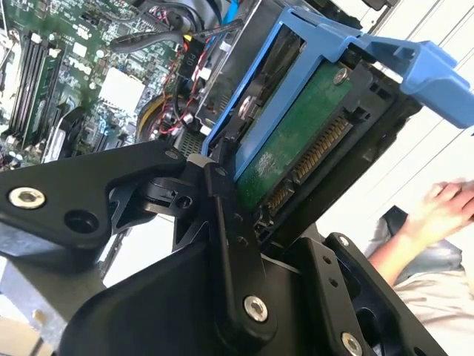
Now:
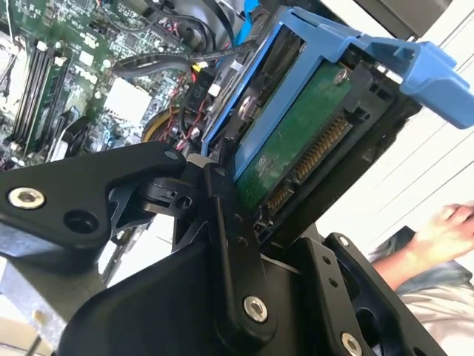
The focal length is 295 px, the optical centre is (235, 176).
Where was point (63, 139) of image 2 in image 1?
[60, 127]
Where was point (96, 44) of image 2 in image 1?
[89, 35]
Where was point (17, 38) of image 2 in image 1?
[11, 31]
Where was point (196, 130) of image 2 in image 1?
[190, 116]
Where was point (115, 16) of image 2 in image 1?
[107, 7]
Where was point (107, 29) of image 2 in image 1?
[98, 19]
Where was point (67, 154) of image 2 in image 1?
[64, 144]
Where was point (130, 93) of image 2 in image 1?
[124, 82]
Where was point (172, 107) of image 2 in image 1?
[165, 93]
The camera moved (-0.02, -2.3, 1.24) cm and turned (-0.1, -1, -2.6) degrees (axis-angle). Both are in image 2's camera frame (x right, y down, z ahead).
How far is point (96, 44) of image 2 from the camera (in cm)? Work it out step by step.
Same point in image 1: (89, 35)
Lens distortion: small
Without the rotation = (89, 35) rotated by (0.1, 1, 2.6) degrees = (102, 29)
Disparity in y = 29 - 44 = -15 px
Pixels from centre = 29 - 176 = -147 px
Depth = (focal length * move down - pixels from centre * move ahead) / disparity = (295 * (-2.3) - (-147) * 1.24) / (-15) = (-678.5 - (-182.28)) / (-15) = -496.22 / (-15) = 33.1 cm
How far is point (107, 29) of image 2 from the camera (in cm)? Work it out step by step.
Same point in image 1: (98, 19)
Lens distortion: small
Without the rotation = (98, 19) rotated by (0.1, 1, 2.6) degrees = (111, 14)
Disparity in y = 14 - 29 = -15 px
Pixels from centre = 14 - 176 = -162 px
Depth = (focal length * move down - pixels from centre * move ahead) / disparity = (295 * (-2.3) - (-162) * 1.24) / (-15) = (-678.5 - (-200.88)) / (-15) = -477.62 / (-15) = 31.8 cm
